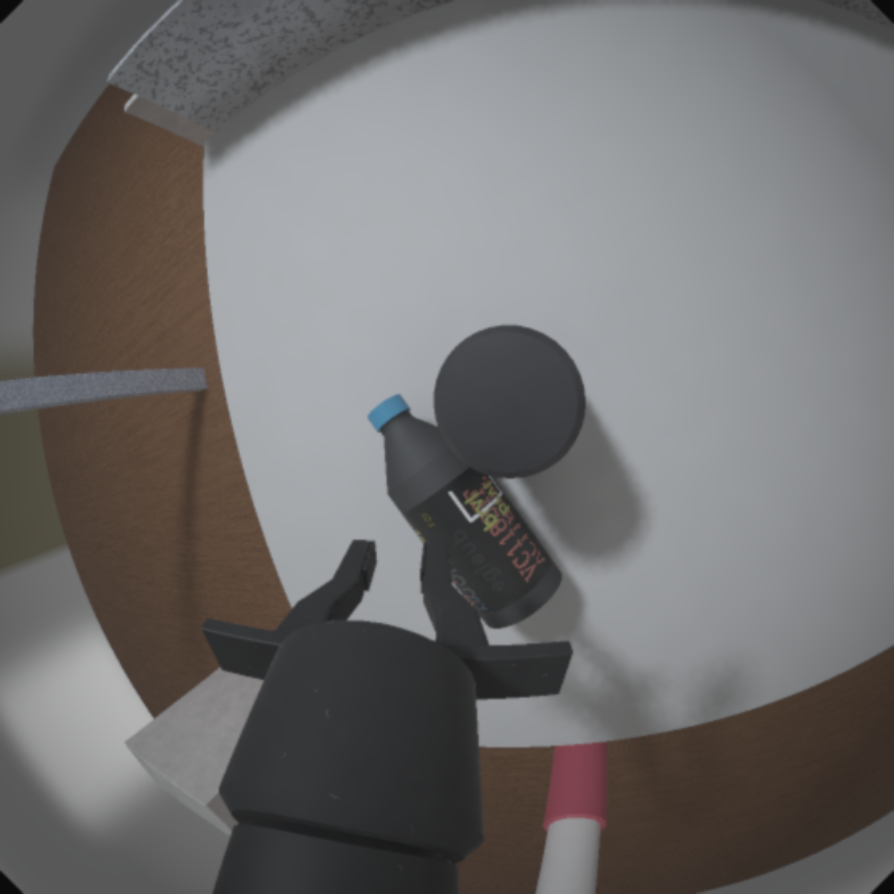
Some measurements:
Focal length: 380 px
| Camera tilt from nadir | 19° |
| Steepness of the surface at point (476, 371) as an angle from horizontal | 0° |
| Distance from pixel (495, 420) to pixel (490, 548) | 10 centimeters |
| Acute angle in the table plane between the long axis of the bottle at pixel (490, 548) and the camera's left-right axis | 52° |
